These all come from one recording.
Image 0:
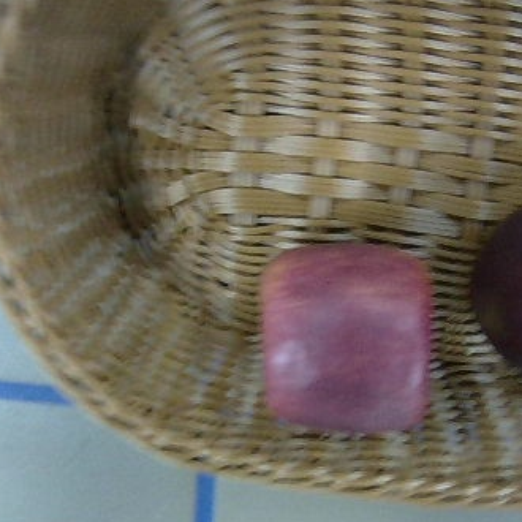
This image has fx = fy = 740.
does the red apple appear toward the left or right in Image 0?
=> right
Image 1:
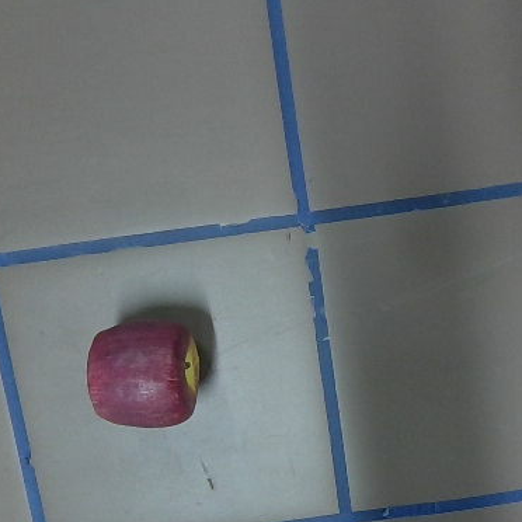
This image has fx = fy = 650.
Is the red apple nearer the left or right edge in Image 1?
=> left
